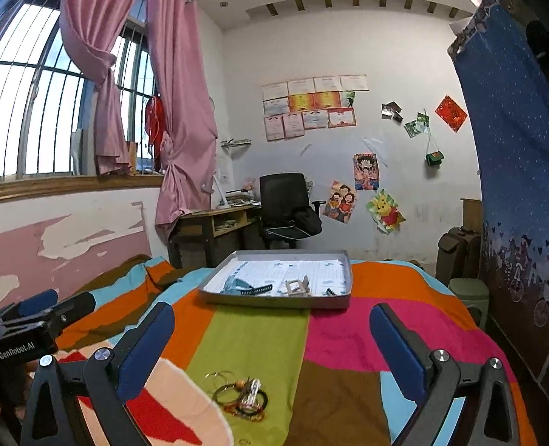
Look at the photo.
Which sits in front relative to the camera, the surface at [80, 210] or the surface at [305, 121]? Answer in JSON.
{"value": "surface at [80, 210]"}
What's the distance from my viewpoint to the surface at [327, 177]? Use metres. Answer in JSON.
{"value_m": 2.20}
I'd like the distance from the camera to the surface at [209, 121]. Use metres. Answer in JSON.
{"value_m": 1.83}
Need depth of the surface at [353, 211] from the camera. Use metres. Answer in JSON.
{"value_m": 2.17}
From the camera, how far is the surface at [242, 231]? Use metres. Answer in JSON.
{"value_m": 2.46}
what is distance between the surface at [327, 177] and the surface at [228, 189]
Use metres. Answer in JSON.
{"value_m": 1.00}
